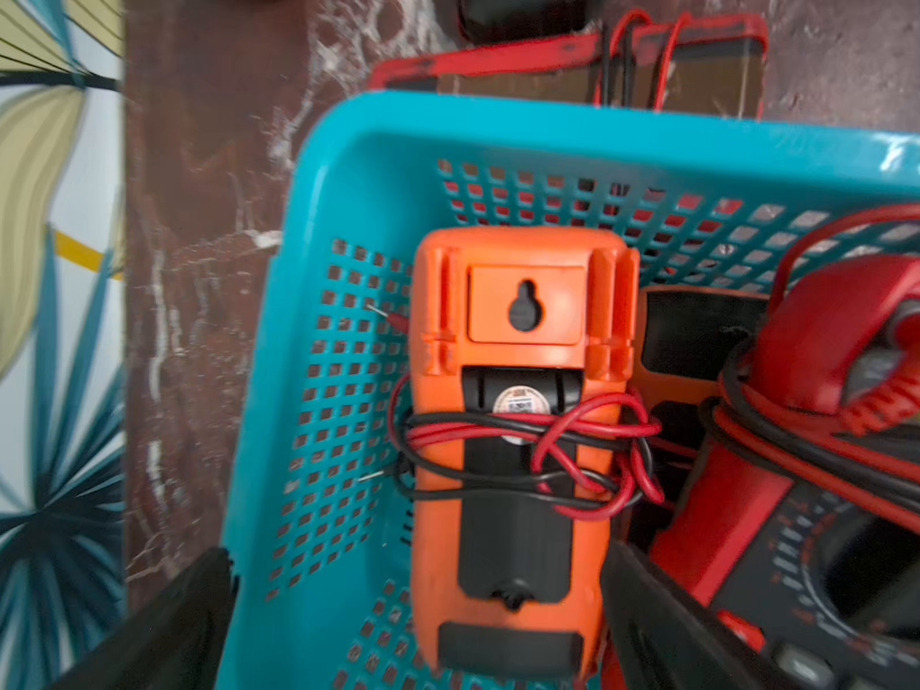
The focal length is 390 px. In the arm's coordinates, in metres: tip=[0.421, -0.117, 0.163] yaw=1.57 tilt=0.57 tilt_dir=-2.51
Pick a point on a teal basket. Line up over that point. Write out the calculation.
Teal basket: pixel (708, 190)
Going straight down, the gripper lands at: (467, 487)
Gap right in the image ≈ 0.074 m
Gap up in the image ≈ 0.092 m
Image right, in the arm's axes = (cos(yaw), sin(yaw)) = (cos(1.57), sin(1.57)) = (0.001, 1.000)
Image up, in the arm's axes = (-sin(yaw), cos(yaw)) = (-1.000, 0.001)
Move = gap right × image right + gap up × image up = 0.074 × (0.001, 1.000) + 0.092 × (-1.000, 0.001) = (-0.092, 0.074) m
Goal = tip + move = (0.421, -0.117) + (-0.092, 0.074) = (0.329, -0.043) m
Length of the move = √((-0.092)² + 0.074²) = 0.118 m
Lined up already (within 0.02 m)? 0.118 ≥ 0.02, so no
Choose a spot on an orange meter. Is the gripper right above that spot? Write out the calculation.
Orange meter: pixel (524, 298)
Going straight down, the gripper lands at: (467, 487)
Gap right in the image ≈ 0.020 m
Gap up in the image ≈ 0.064 m
Image right, in the arm's axes = (cos(yaw), sin(yaw)) = (cos(1.57), sin(1.57)) = (0.001, 1.000)
Image up, in the arm's axes = (-sin(yaw), cos(yaw)) = (-1.000, 0.001)
Move = gap right × image right + gap up × image up = 0.020 × (0.001, 1.000) + 0.064 × (-1.000, 0.001) = (-0.064, 0.020) m
Goal = tip + move = (0.421, -0.117) + (-0.064, 0.020) = (0.357, -0.097) m
Length of the move = √((-0.064)² + 0.020²) = 0.067 m
Lined up (within 0.02 m)? 0.067 ≥ 0.02, so no
